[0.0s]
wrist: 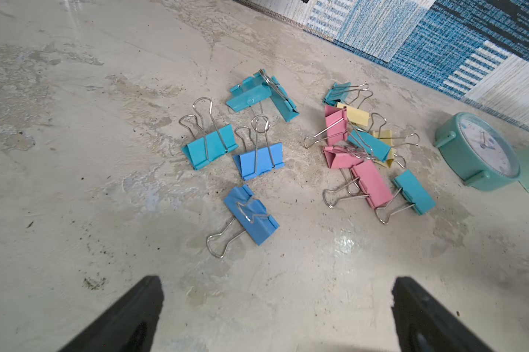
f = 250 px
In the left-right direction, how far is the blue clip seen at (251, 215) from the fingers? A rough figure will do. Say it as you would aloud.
twenty-six millimetres left
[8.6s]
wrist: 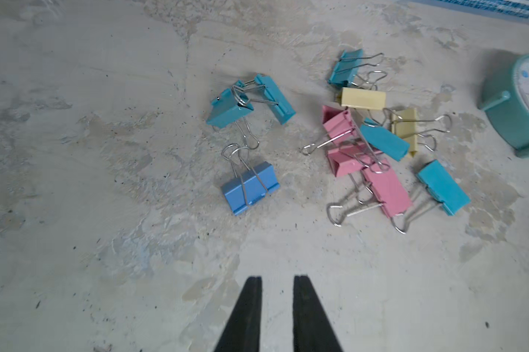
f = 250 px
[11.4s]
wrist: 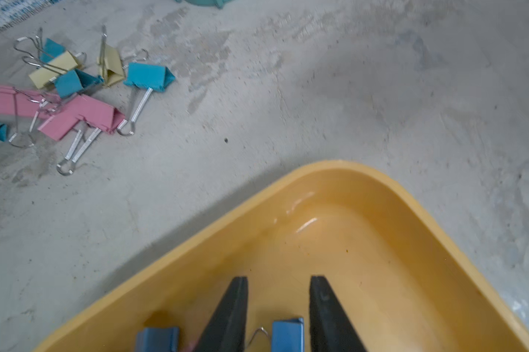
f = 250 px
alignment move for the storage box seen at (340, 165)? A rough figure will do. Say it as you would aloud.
thirty-three millimetres right, seventeen millimetres up
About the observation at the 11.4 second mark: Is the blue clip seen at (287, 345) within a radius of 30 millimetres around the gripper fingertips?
no
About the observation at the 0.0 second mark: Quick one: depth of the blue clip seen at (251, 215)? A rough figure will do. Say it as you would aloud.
two hundred twenty-four millimetres
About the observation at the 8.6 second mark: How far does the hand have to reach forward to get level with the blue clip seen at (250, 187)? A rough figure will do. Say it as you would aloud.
one hundred twenty-nine millimetres
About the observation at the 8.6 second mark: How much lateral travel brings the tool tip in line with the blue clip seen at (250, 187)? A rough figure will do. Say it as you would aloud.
twenty-seven millimetres left
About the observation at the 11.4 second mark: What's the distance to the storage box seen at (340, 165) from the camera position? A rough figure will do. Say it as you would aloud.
one hundred thirty-eight millimetres
